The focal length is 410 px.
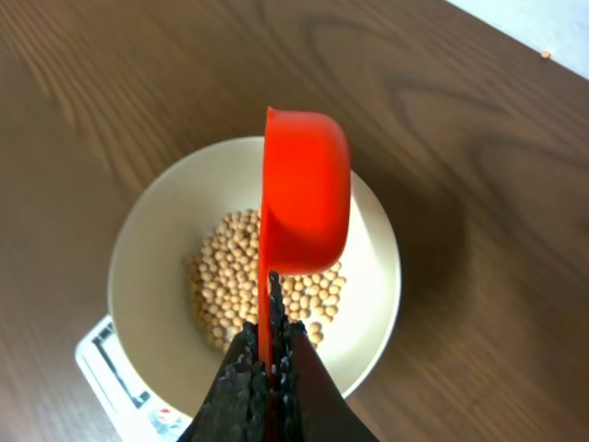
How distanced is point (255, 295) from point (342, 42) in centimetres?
26.6

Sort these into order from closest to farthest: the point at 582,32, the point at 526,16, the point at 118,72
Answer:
the point at 582,32
the point at 526,16
the point at 118,72

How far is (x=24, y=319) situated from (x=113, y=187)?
0.141 metres

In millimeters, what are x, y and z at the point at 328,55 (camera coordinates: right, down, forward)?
(32, -160, 396)

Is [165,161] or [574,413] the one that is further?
[165,161]

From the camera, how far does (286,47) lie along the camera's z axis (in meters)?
0.405

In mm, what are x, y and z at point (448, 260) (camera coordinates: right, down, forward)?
(116, 30, 320)

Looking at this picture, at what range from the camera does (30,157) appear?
15.59 inches

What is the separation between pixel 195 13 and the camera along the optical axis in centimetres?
43.5

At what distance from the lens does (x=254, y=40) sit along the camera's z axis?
16.23 inches

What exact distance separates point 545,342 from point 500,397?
0.164 feet

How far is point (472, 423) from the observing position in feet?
0.929

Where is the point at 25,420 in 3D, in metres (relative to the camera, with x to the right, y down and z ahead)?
(-0.218, 0.162, 0.311)

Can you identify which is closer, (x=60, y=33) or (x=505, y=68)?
(x=505, y=68)

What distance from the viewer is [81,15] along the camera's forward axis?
1.496ft

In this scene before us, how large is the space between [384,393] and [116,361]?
7.92 inches

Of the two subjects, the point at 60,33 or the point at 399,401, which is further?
the point at 60,33

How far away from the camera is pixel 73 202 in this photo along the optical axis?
1.223ft

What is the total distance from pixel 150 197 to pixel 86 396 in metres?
0.184

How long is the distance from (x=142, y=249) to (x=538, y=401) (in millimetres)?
279

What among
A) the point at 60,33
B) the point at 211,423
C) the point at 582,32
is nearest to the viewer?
the point at 211,423

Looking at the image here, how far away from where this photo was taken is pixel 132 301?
0.242m

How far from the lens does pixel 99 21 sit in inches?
17.68
